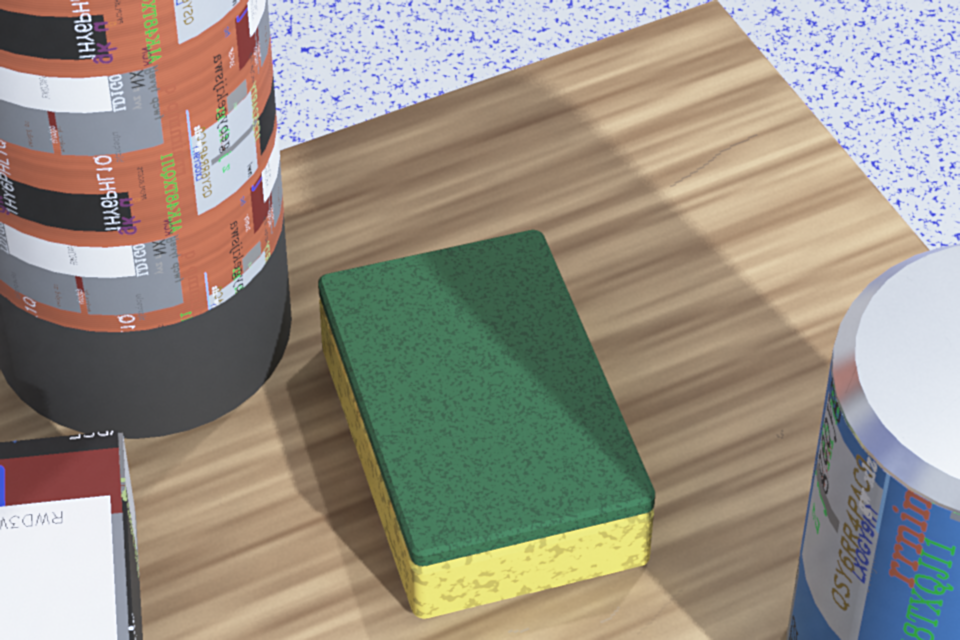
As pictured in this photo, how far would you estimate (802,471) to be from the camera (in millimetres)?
628

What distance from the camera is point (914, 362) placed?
19.94 inches

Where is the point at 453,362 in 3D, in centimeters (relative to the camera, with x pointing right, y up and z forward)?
(-0.6, -1.0, 61.5)

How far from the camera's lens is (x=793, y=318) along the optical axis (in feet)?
2.169

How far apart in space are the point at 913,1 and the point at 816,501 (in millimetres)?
1684

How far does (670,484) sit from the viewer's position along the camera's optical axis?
2.051ft

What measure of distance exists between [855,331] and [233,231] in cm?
15.9

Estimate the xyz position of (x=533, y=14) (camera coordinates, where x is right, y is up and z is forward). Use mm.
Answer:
(45, 255, 2151)

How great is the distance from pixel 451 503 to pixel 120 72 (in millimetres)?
125

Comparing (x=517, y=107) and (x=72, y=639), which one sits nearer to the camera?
(x=72, y=639)

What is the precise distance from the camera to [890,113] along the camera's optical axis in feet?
6.805

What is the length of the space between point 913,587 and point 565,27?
1.657 meters

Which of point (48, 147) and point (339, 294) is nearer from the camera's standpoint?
point (48, 147)

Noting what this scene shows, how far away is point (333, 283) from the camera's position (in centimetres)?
63.2

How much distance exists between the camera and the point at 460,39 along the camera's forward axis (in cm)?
213.0

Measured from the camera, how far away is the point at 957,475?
48.8 cm

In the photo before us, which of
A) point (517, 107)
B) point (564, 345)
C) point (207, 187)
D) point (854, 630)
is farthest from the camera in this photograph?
point (517, 107)
